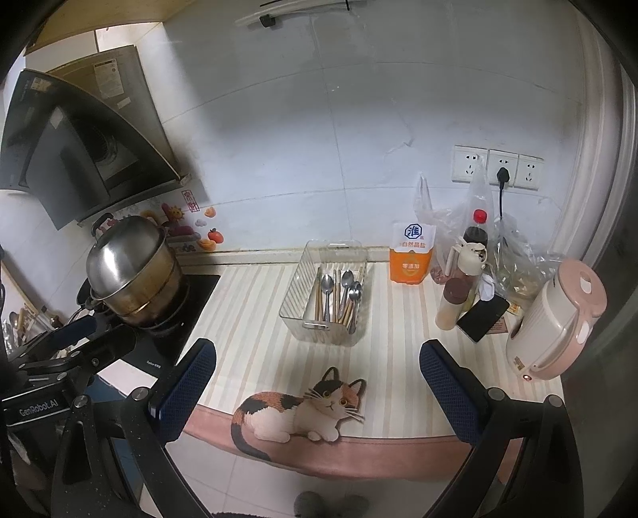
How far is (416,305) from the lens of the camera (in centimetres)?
56.9

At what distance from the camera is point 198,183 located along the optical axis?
61.6cm

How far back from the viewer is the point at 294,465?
360mm

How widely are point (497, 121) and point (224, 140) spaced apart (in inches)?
25.01

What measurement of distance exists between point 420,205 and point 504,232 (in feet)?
0.771

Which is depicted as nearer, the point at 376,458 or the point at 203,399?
the point at 376,458

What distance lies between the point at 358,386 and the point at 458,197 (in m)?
0.491

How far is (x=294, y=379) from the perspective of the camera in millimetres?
495

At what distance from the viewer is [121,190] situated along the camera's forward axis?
0.554 m

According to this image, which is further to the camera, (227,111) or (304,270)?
(304,270)

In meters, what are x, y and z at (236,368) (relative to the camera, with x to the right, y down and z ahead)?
(-0.194, 0.231, 0.534)

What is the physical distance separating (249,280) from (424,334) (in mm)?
526

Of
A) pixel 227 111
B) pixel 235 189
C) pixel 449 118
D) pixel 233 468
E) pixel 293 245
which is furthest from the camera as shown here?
pixel 233 468

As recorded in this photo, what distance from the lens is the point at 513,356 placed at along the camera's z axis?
0.377 meters

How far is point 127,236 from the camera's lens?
48.9 cm

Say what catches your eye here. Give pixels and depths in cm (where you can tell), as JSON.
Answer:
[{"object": "orange salt box", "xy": [411, 257], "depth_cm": 57.0}, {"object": "clear plastic bin", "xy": [293, 309]}, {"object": "pink kettle", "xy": [558, 319]}, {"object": "phone", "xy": [483, 319], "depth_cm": 48.1}]

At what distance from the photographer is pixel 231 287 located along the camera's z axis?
2.421 feet

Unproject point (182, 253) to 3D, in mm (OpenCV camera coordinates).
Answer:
(-523, -71, 854)
